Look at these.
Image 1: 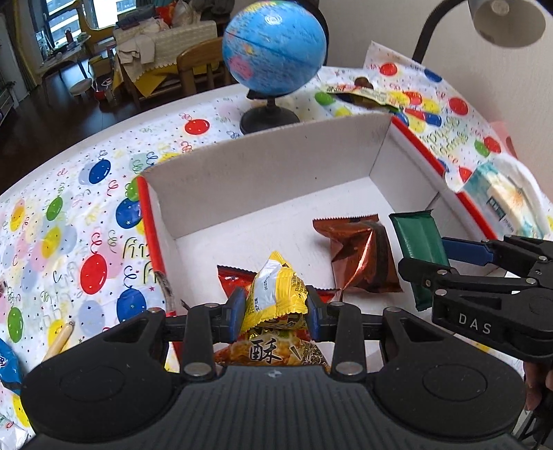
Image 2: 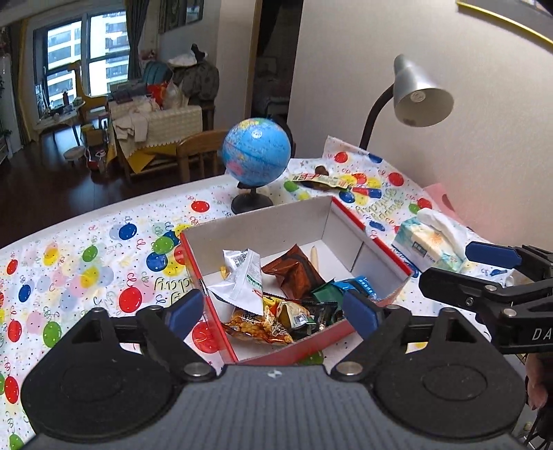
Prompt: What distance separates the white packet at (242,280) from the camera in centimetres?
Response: 31.9 centimeters

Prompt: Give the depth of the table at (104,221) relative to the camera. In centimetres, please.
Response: 49.7 centimeters

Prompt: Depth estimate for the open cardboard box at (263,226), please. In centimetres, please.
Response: 42.9 centimeters

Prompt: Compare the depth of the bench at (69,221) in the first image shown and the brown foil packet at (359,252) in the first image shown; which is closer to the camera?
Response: The brown foil packet

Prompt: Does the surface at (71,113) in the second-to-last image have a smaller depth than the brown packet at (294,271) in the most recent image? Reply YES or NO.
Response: NO

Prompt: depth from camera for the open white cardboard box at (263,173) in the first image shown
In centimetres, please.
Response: 25.6 centimeters

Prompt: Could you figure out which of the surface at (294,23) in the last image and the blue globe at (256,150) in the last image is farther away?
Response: The surface at (294,23) in the last image

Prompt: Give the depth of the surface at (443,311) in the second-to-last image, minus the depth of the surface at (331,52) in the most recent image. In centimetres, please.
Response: -75.6 centimeters

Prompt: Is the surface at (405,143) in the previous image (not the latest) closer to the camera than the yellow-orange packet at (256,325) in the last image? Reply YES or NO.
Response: YES

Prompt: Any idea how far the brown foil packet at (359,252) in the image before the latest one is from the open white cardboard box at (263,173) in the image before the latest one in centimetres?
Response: 12.2 centimeters

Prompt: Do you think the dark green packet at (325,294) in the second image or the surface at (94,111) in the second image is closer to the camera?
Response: The dark green packet at (325,294) in the second image

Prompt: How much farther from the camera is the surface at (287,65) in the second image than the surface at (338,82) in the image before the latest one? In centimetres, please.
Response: 341.5 centimeters

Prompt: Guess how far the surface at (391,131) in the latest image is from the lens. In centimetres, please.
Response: 80.0 centimeters

